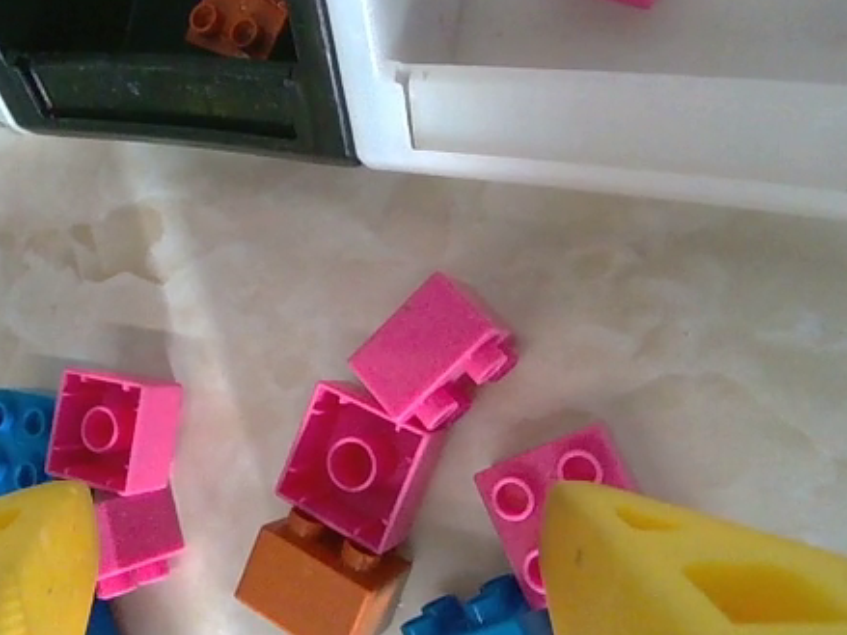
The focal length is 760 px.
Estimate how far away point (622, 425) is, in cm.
18.4
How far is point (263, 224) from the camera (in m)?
0.237
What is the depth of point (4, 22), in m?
0.223
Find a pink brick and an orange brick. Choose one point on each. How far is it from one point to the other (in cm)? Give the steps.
Pink brick: pixel (359, 466), depth ≈ 18.8 cm
Orange brick: pixel (325, 591), depth ≈ 17.6 cm
Gap across the image ≈ 2.7 cm
Depth gap = 18.8 - 17.6 = 1.2 cm
Distance = √(gap across the image² + depth gap²) = √(2.7² + 1.2²) = 3.0 cm
